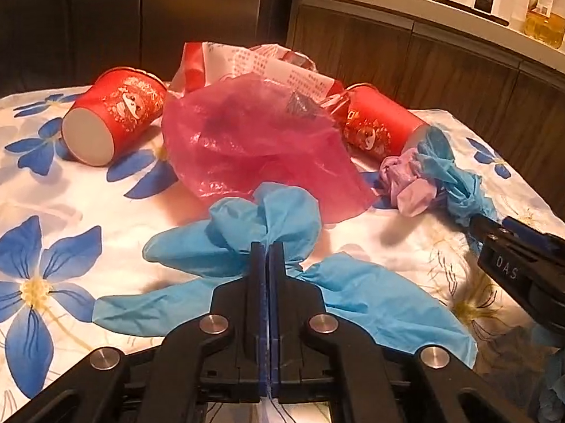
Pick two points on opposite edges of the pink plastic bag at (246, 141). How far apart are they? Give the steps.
Actual size ≈ 11.1 cm
Endpoints: (162, 128), (351, 158)
Size in pixels = √((351 - 162)² + (158 - 128)²) = 191 px
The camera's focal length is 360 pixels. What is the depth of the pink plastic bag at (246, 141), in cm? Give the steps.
Distance = focal length × actual size / size in pixels = 360 × 11.1 / 191 = 20.9 cm
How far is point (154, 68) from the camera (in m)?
0.95
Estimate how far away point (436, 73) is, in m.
0.79
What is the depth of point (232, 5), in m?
0.78
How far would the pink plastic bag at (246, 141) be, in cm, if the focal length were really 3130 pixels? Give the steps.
Distance = focal length × actual size / size in pixels = 3130 × 11.1 / 191 = 181.9 cm
